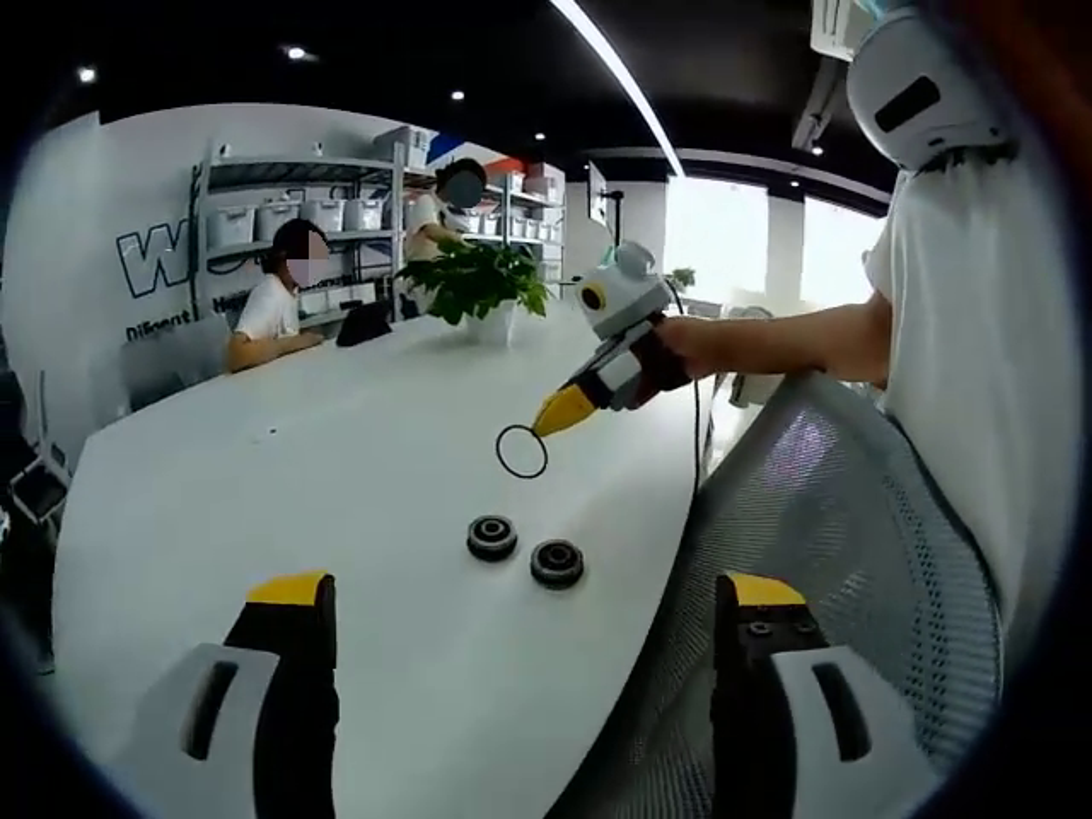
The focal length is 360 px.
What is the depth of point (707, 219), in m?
4.58
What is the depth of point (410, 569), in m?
0.27
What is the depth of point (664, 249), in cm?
506.3
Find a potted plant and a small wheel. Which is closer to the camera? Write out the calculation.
Potted plant: pixel (480, 282), depth ≈ 88.8 cm
Small wheel: pixel (490, 536), depth ≈ 29.2 cm
Compare the depths: 29.2 < 88.8
Closer to the camera: small wheel
